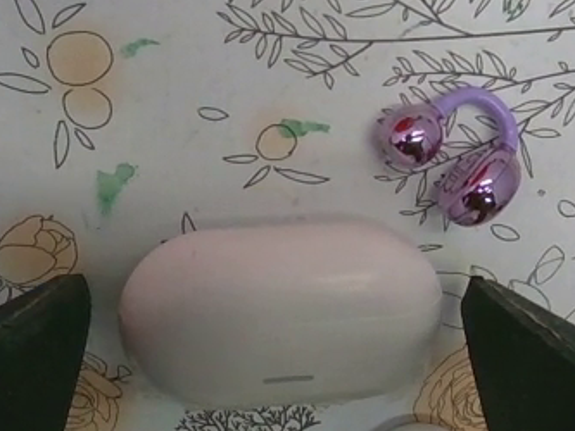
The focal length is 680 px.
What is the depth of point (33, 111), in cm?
13.7
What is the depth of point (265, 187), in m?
0.15
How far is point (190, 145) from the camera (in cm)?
14.2
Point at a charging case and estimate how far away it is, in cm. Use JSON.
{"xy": [273, 314], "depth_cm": 13.2}
